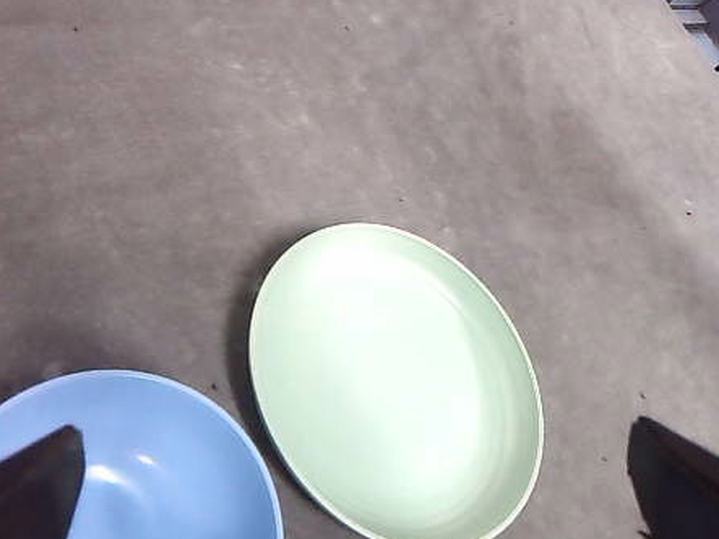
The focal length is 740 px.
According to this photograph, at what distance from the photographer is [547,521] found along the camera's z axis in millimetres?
464

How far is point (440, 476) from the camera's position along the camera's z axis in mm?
430

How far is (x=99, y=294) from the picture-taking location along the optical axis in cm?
38.1

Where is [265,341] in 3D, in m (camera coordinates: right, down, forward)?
(-0.051, 0.039, 0.400)

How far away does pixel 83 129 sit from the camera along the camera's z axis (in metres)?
0.424

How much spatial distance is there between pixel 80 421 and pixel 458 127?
1.333 feet

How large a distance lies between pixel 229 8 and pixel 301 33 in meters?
0.058

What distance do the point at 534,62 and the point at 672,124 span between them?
203mm

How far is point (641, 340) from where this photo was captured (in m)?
0.605

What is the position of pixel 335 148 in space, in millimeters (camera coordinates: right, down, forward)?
(-17, -87, 527)

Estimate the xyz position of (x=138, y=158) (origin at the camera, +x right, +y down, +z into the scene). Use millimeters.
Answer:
(-130, -66, 434)

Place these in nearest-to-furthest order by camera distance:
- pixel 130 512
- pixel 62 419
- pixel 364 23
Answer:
pixel 62 419
pixel 130 512
pixel 364 23

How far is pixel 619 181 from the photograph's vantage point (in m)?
0.709

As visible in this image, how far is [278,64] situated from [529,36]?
13.03 inches

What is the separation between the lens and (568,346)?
55.6cm

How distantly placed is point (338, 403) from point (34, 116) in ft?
0.766

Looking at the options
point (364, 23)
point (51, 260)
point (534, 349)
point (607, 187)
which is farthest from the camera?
point (607, 187)

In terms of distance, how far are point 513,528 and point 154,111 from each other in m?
0.337

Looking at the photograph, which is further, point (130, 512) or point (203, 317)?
point (203, 317)

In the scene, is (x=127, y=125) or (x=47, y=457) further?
(x=127, y=125)

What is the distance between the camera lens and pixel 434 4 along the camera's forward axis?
0.690 m

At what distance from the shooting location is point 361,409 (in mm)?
423
